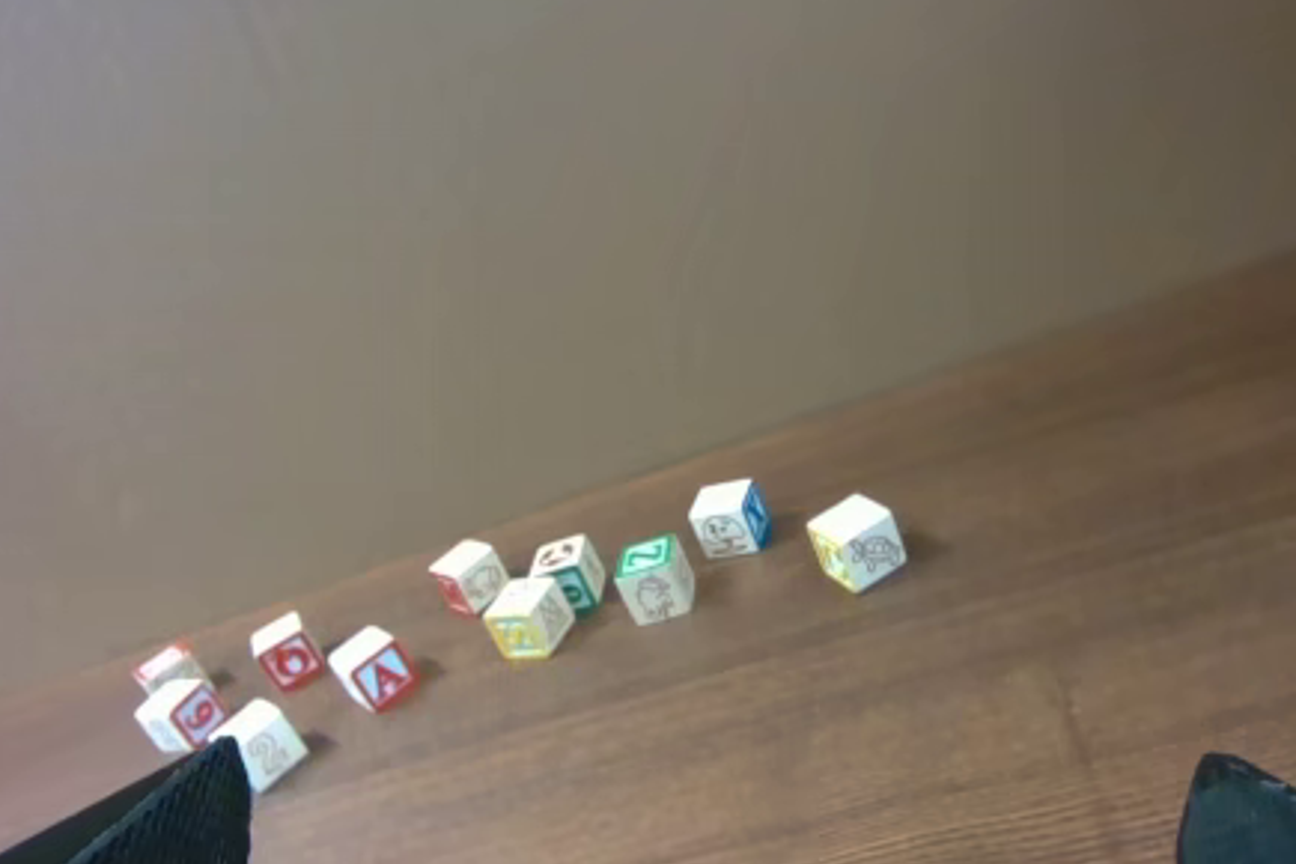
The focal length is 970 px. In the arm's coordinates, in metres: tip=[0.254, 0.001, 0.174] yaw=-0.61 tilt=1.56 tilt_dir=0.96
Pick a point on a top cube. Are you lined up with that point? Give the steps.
Top cube: at (728, 510)
Spot straight below the gripper: below the image
Error right in the image: about -0.055 m
Error up in the image: about 0.365 m
Image right, in the arm's axes = (cos(yaw), sin(yaw)) = (cos(-0.61), sin(-0.61)) = (0.820, -0.573)
Image up, in the arm's axes = (-sin(yaw), cos(yaw)) = (0.573, 0.820)
Move = error right * image right + error up * image up = -0.055 * (0.820, -0.573) + 0.365 * (0.573, 0.820) = (0.164, 0.331) m
Goal = tip + move = (0.254, 0.001) + (0.164, 0.331) = (0.418, 0.332) m
Distance to move = sqrt(0.164^2 + 0.331^2) = 0.369 m
Lined up (within 0.02 m)? 0.369 >= 0.02, so no
